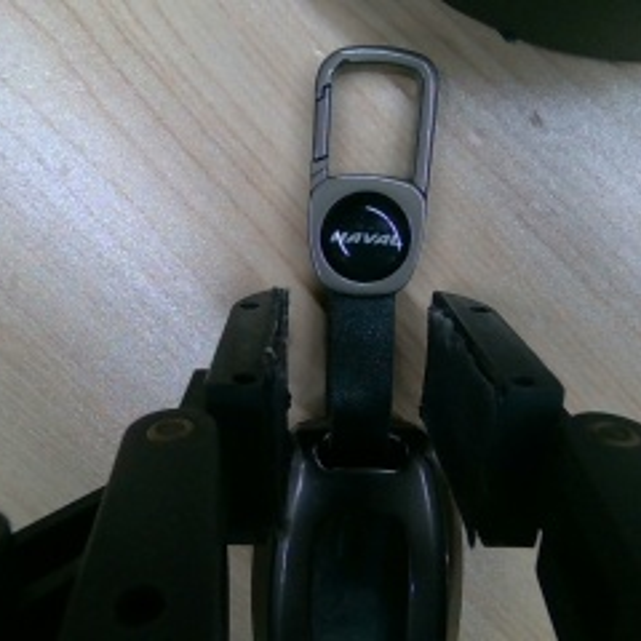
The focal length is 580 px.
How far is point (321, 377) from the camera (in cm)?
11.7
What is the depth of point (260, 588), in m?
0.094
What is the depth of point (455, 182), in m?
0.108
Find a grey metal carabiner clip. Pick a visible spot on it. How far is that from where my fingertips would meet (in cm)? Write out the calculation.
Where the fingertips would meet: pixel (356, 364), depth ≈ 11.2 cm
Grey metal carabiner clip: pixel (364, 206), depth ≈ 8.6 cm
Forward = object depth − fingertip depth = 8.6 − 11.2 = -2.6 cm
Right of the fingertips ≈ -0.1 cm
Down from the fingertips ≈ -2.5 cm
Distance = √(forward² + right² + down²) = √((-2.6)² + (-0.1)² + (-2.5)²) = 3.6 cm
